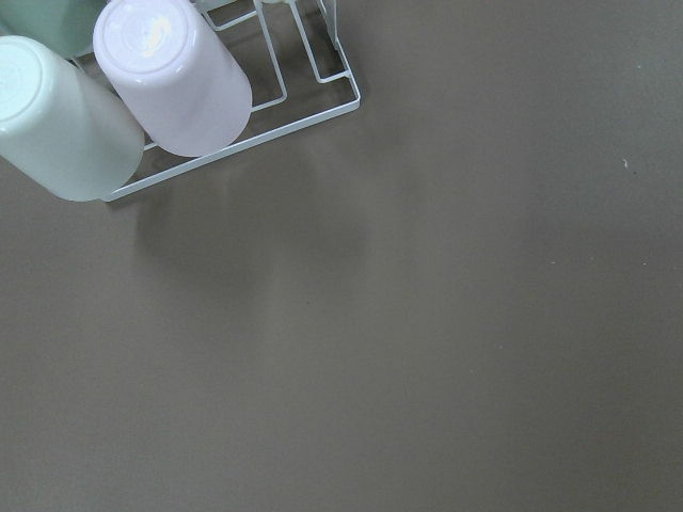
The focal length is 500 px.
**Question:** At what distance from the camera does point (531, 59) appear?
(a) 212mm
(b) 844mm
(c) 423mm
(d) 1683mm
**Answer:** (c)

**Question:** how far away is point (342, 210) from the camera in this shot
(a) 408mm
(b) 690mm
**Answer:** (a)

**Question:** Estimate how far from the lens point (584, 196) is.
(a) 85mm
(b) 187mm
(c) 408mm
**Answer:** (c)

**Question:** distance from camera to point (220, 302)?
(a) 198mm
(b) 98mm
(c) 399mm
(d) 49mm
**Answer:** (c)

